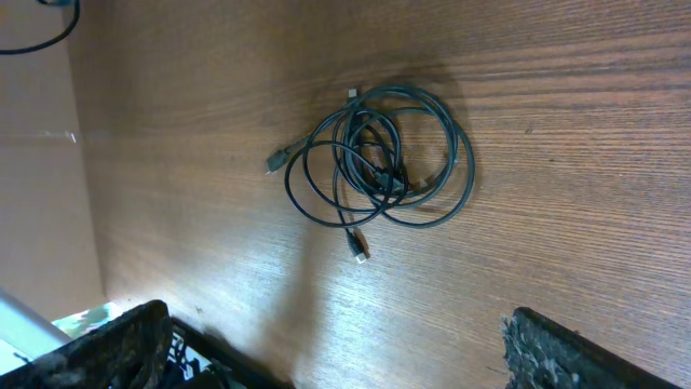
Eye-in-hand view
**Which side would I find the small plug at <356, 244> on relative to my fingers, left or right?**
right

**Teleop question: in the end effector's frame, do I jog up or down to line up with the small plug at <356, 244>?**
down

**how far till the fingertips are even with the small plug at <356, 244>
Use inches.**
7.9 inches

